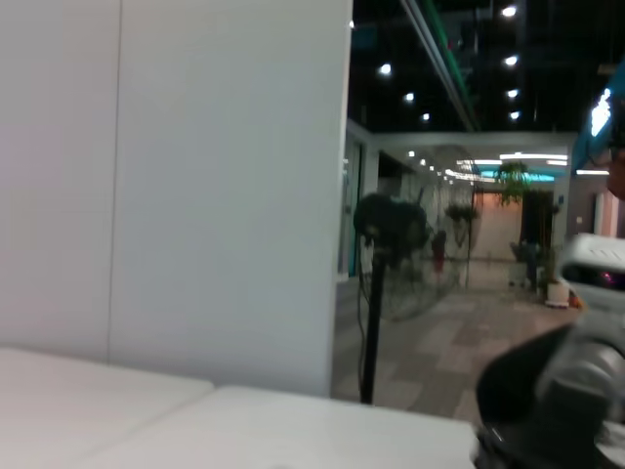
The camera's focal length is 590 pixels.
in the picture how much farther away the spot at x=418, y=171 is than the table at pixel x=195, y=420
I'd say 628.4 cm.
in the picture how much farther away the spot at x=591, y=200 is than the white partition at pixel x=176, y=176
I'd say 544.3 cm.
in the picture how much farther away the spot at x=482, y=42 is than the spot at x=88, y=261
I'd say 504.6 cm.
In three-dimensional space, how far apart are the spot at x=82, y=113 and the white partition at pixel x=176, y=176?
Roughly 20.6 cm in a straight line.
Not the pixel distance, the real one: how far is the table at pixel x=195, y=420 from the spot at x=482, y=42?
I'd say 608.5 cm.
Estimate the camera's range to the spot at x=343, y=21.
Looks like 89.7 cm.
